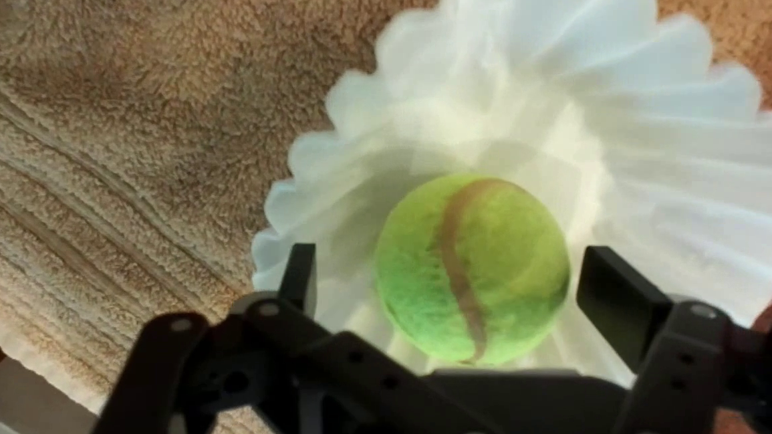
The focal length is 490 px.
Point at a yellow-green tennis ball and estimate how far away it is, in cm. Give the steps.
Pixel: (474, 267)
Opposite edges: (380, 234), (561, 304)
Span in the image = sqrt((561 - 380)^2 + (304 - 234)^2) = 194 px
Physical span ≈ 6.0 cm
Depth = focal length * physical span / span in the image = 490 * 6.0 / 194 = 15.2 cm
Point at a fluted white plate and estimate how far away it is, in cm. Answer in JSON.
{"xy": [524, 41], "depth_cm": 13.8}
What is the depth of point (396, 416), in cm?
7.5
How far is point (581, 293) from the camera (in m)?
0.159
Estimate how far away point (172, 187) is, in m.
0.195
